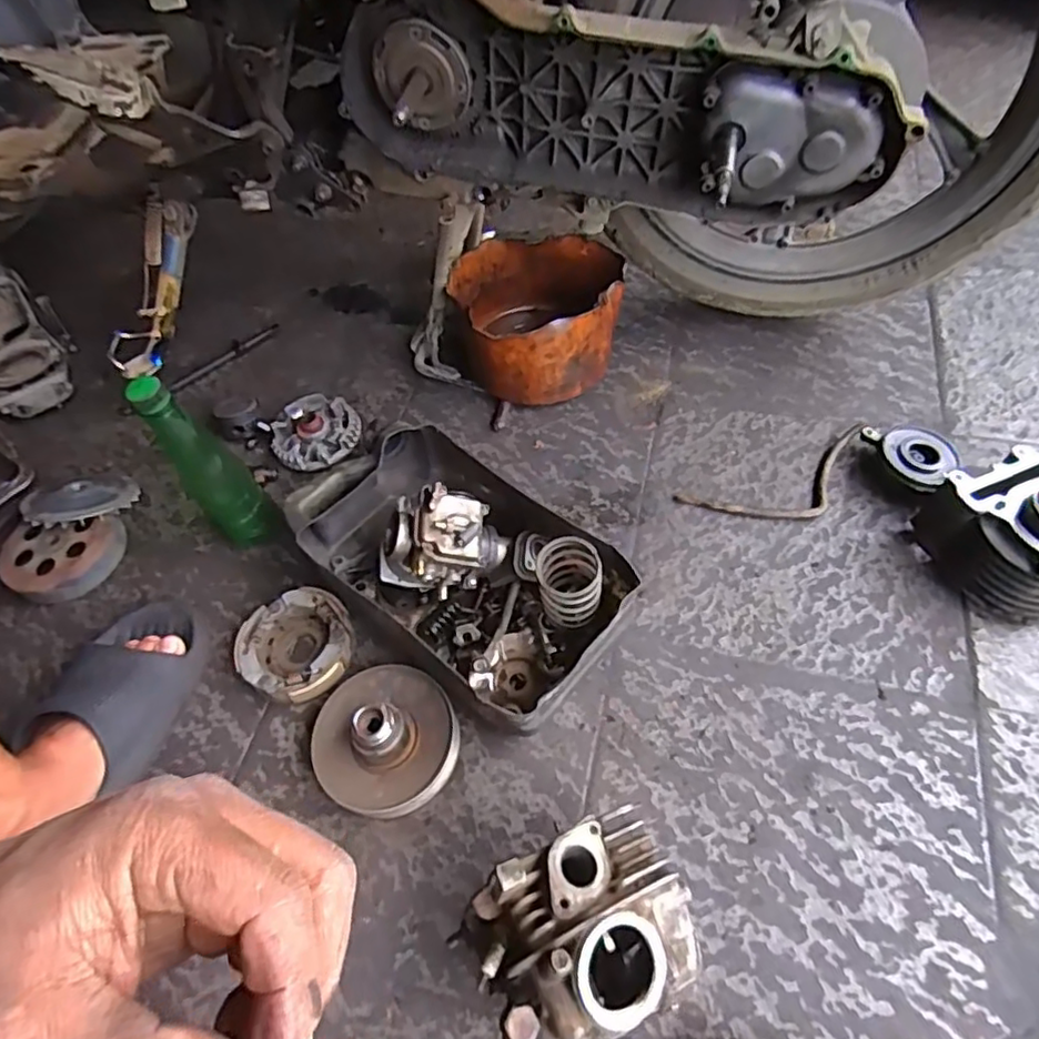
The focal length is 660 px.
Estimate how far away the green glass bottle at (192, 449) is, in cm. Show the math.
Opposite edges: (132, 379), (266, 540)
True size: about 19.8 cm
Size in the image = sqrt((266 - 132)^2 + (540 - 379)^2) = 209 px
Depth = focal length * true size / size in the image = 660 * 19.8 / 209 = 62.5 cm
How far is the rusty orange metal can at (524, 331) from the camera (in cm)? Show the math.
Opposite edges: (447, 293), (623, 293)
True size: about 20.5 cm
Size in the image = 623 - 447 = 176 px
Depth = focal length * true size / size in the image = 660 * 20.5 / 176 = 76.9 cm
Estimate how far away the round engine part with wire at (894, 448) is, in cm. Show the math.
Opposite edges: (673, 501), (946, 439)
True size: about 28.2 cm
Size in the image = sqrt((946 - 673)^2 + (501 - 439)^2) = 280 px
Depth = focal length * true size / size in the image = 660 * 28.2 / 280 = 66.5 cm
